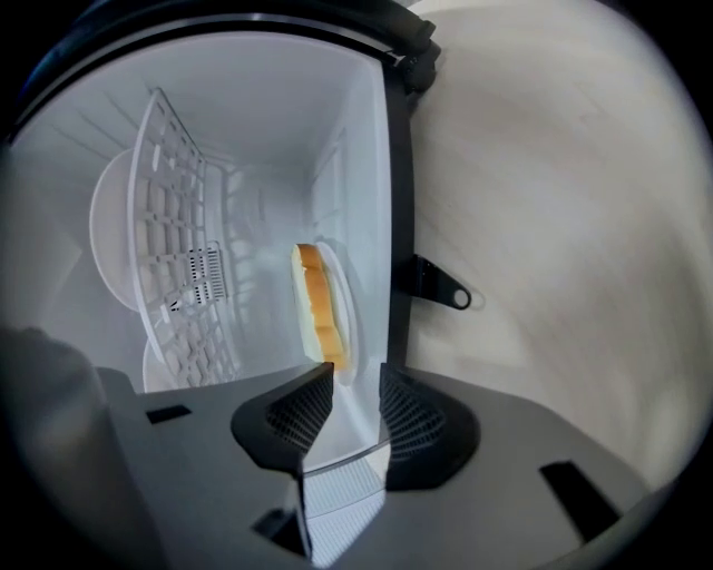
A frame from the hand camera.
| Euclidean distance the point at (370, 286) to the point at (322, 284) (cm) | 4 |
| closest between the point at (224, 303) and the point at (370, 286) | point at (370, 286) |
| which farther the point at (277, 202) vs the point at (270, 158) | point at (277, 202) |
